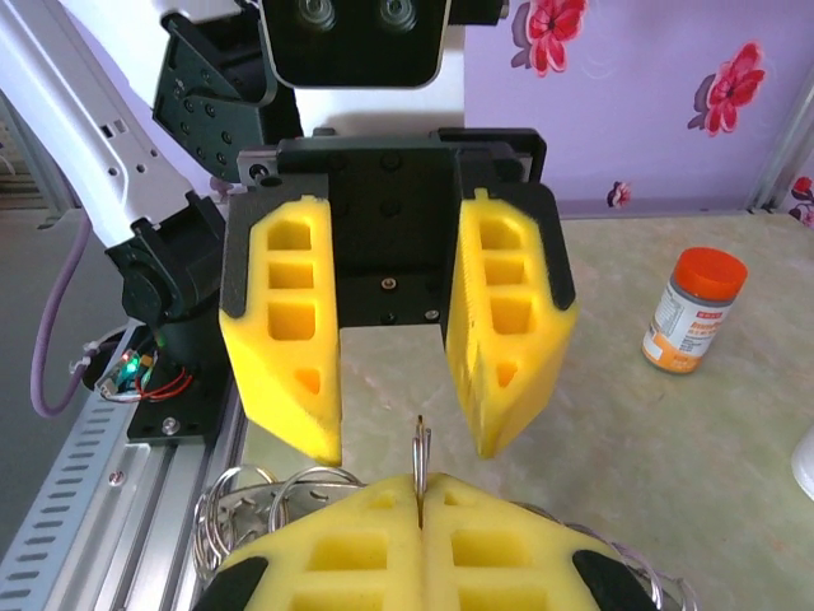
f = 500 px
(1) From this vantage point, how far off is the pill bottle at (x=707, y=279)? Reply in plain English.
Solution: Approximately 391 mm.
